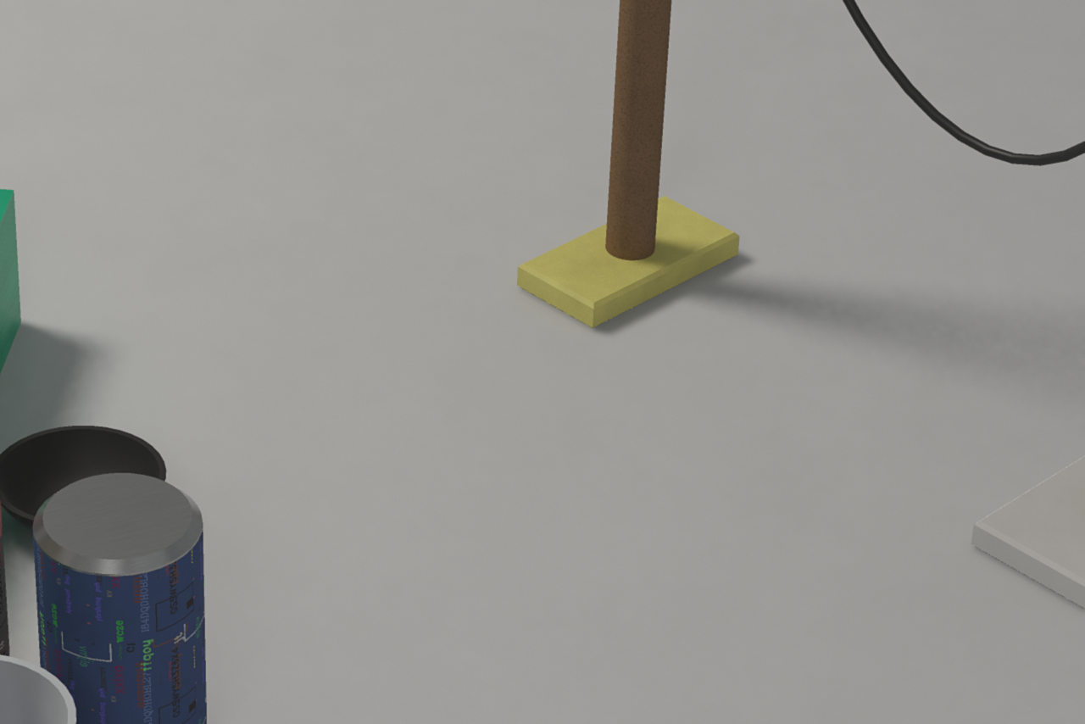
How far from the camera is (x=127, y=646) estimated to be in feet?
4.215

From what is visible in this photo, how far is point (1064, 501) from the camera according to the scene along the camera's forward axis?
1511 mm

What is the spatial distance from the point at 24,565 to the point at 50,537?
19.2 centimetres

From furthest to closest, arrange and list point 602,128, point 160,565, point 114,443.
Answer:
1. point 602,128
2. point 114,443
3. point 160,565

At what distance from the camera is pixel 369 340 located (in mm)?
1630

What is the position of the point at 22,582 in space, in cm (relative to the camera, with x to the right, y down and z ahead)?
(-22.9, 9.7, 145.3)

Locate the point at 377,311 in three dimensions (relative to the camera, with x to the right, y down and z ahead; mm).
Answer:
(-82, -25, 1652)

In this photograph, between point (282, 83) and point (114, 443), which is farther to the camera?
point (282, 83)

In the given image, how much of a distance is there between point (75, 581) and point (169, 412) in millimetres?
305

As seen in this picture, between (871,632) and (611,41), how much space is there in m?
0.561

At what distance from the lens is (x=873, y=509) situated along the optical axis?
152.5 cm

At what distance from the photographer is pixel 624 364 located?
5.318 ft

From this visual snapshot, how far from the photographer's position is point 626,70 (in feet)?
5.310

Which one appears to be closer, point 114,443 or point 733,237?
point 114,443

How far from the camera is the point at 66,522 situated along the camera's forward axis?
1.285 meters

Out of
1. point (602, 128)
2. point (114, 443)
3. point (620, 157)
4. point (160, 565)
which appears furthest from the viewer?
point (602, 128)

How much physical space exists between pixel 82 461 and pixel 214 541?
0.078 meters

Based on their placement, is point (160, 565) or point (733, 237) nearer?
point (160, 565)

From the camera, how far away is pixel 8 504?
146.2 cm

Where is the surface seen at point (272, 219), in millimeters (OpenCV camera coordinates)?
(-141, -74, 1724)

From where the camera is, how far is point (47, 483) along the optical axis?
1.507 meters

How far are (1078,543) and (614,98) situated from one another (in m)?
0.331

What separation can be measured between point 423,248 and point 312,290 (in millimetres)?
70
